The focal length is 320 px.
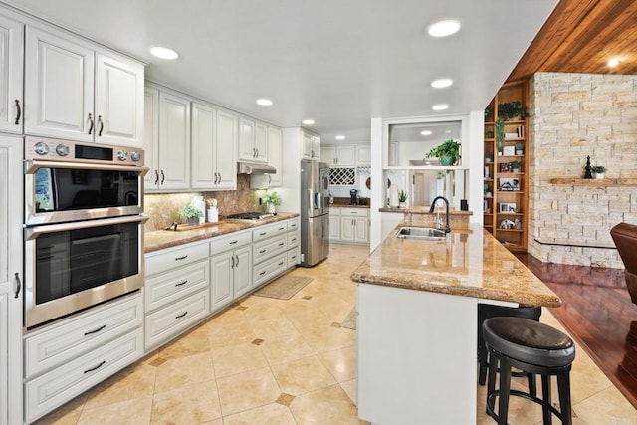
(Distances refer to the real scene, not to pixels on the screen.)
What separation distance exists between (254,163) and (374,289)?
3203 millimetres

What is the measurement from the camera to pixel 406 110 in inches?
157

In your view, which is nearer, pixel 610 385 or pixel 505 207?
pixel 610 385

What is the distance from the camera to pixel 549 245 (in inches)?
214

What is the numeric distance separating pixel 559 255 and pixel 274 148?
508cm

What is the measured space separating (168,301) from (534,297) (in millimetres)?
2530

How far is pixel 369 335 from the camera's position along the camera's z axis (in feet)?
5.59

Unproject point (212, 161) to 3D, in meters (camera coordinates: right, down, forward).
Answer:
(-1.19, -0.57, 3.62)

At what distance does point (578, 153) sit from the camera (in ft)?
18.0

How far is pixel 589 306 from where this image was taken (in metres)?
3.52

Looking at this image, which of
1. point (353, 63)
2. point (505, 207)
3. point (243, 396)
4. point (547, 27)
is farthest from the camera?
point (505, 207)

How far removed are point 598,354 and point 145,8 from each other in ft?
12.9

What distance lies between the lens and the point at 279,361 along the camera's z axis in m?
2.47

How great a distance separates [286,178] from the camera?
5.27 m

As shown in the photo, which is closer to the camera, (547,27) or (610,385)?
(610,385)

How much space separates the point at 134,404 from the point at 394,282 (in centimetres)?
176

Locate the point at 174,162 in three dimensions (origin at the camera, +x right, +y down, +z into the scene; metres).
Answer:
(-1.39, -0.48, 3.11)

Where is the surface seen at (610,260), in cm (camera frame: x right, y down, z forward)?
(468, 77, 515)

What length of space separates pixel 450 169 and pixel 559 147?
290 centimetres

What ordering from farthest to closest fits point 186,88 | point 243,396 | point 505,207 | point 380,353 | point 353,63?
point 505,207, point 186,88, point 353,63, point 243,396, point 380,353

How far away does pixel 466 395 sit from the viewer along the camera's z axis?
155 cm

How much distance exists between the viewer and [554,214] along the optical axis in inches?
222

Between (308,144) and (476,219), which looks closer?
(476,219)
